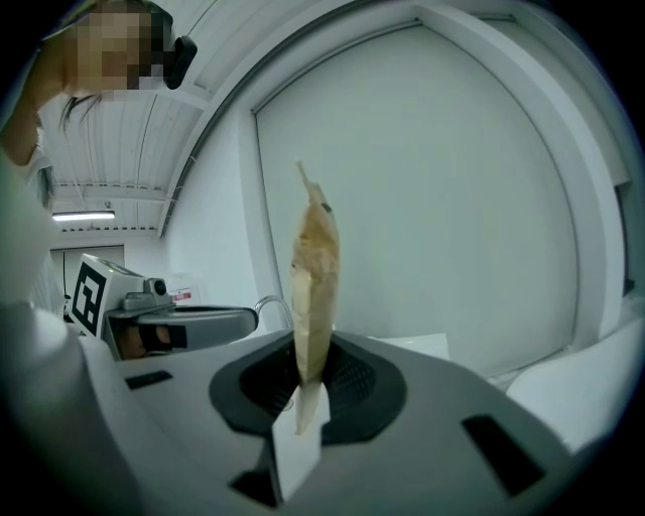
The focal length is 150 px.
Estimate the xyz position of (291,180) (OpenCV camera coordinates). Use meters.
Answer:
(-0.156, -0.410, 0.758)

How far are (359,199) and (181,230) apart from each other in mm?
2011

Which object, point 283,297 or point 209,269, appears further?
point 209,269

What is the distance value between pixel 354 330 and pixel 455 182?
0.70 meters

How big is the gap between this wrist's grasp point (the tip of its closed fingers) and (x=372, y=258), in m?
0.52

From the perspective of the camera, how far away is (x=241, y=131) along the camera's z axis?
0.80 m

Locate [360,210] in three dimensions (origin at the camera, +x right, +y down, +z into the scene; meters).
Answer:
(0.159, -0.191, 0.589)

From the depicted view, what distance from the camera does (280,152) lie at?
2.599ft

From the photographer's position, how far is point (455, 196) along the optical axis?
409 mm

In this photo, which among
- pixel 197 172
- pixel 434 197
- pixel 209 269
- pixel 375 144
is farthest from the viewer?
pixel 197 172

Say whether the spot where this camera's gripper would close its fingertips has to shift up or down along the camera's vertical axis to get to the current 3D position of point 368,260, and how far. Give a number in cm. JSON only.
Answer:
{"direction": "up", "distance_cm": 4.1}

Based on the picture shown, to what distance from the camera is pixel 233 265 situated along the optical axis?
2.692 feet

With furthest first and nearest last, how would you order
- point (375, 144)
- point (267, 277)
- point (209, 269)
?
point (209, 269) > point (267, 277) > point (375, 144)

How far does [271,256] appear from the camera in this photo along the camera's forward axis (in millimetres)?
846

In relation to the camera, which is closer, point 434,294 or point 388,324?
point 434,294

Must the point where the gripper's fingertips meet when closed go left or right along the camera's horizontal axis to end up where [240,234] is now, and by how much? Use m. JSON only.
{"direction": "left", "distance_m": 0.427}

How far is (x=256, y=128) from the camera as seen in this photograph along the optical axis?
3.009 ft

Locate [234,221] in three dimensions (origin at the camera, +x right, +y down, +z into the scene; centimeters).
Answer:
(-49.4, -20.7, 79.1)

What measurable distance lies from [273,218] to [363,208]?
510 millimetres

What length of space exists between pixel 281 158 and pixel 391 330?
104.3 centimetres

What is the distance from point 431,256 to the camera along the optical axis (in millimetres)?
468

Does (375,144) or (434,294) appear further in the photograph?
(375,144)

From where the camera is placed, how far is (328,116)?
62.2 cm

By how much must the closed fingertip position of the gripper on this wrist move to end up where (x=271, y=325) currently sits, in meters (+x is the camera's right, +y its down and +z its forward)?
(-0.254, 0.305, 0.642)

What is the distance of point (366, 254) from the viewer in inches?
23.21

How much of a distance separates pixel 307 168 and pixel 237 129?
67.2 centimetres

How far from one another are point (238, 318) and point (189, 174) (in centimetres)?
212.0
